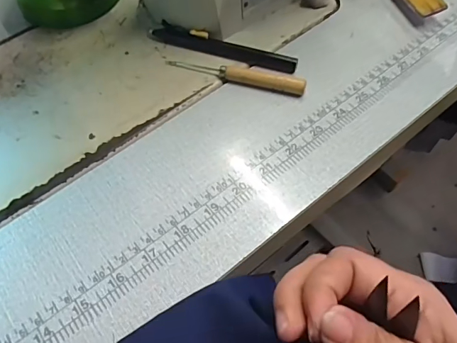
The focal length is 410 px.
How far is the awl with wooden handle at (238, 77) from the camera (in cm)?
33.5
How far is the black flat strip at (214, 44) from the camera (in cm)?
35.2
